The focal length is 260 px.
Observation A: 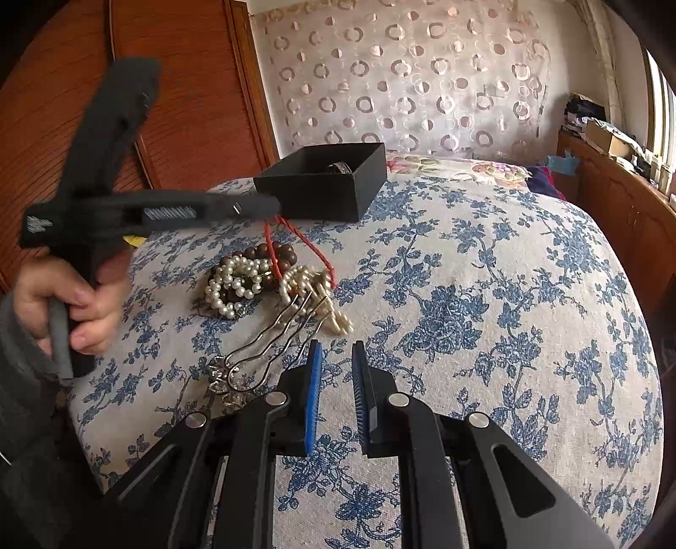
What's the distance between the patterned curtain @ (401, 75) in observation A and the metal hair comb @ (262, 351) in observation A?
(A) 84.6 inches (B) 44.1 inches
(A) 84.6 inches
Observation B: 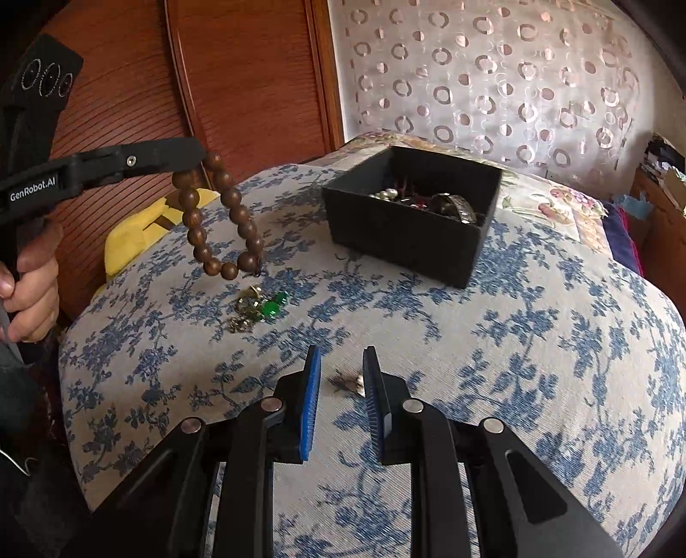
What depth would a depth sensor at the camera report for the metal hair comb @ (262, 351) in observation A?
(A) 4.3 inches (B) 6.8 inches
(B) 6.8 inches
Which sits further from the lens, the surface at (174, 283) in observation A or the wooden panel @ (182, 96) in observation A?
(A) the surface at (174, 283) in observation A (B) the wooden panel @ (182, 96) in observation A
(B) the wooden panel @ (182, 96) in observation A
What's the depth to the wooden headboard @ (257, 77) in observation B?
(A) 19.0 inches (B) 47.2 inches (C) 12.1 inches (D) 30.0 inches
(D) 30.0 inches
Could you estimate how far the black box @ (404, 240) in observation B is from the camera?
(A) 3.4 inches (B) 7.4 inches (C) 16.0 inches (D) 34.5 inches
(B) 7.4 inches
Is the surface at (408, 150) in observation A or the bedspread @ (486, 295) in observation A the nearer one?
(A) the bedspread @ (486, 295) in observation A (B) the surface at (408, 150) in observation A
(A) the bedspread @ (486, 295) in observation A
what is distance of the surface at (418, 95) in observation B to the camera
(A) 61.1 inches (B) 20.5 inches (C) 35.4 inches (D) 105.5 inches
(A) 61.1 inches
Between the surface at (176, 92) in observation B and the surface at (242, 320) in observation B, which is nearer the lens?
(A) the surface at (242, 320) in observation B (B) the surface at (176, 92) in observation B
(A) the surface at (242, 320) in observation B
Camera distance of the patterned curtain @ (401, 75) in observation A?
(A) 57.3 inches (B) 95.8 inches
(A) 57.3 inches
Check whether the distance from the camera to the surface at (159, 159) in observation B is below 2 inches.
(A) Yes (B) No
(B) No
